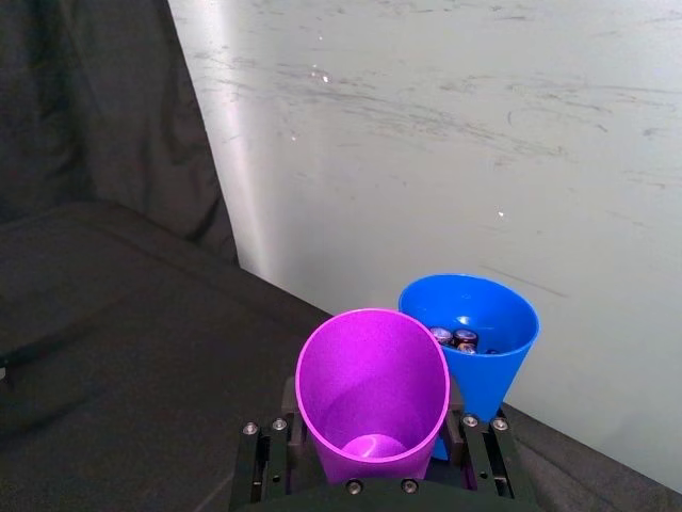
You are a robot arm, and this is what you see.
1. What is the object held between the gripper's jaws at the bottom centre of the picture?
It is an empty purple cup.
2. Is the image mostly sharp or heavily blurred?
Mostly sharp
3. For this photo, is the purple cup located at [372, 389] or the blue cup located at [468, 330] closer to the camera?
purple cup
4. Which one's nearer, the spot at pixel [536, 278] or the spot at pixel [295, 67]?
spot at pixel [536, 278]
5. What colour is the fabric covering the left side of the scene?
Black or dark grey
